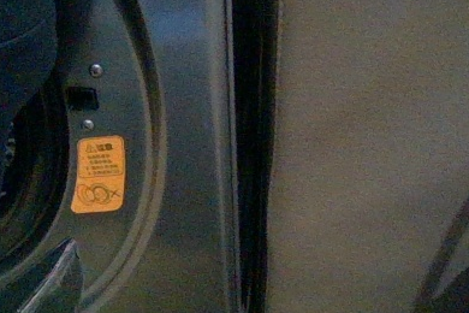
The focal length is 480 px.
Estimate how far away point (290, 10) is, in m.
0.274
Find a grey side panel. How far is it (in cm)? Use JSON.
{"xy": [409, 108], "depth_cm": 29.6}
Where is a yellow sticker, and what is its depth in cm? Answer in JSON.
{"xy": [99, 173], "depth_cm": 31.9}
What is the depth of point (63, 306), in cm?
9.0
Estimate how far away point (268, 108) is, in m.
0.314
